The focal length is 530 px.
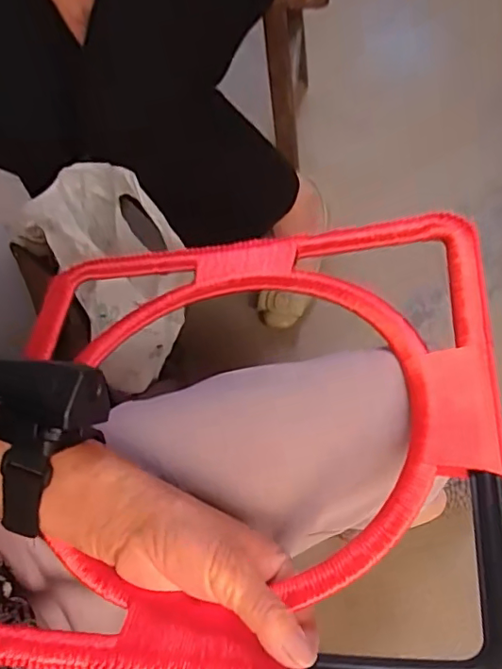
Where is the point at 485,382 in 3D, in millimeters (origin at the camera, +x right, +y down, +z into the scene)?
(139, 35, 318)

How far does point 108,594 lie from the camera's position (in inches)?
10.71

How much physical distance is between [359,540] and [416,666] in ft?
0.240

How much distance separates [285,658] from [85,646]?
112 mm

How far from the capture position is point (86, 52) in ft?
2.493

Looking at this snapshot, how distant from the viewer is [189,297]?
448 mm

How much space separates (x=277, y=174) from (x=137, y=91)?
22.9cm

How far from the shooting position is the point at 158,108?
0.804 m

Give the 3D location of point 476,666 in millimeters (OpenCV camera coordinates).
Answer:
(107, 155, 208)

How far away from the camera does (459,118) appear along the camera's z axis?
3.812ft

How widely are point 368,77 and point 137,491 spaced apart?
112.6 cm

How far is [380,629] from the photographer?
712 mm

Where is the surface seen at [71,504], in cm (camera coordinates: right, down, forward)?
(-10.1, 9.8, 27.9)

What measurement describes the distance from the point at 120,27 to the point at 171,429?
1.873 ft

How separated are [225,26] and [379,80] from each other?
21.75 inches

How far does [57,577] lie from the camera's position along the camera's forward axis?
12.28 inches

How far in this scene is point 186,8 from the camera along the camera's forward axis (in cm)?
73.7

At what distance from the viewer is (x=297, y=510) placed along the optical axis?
321 millimetres
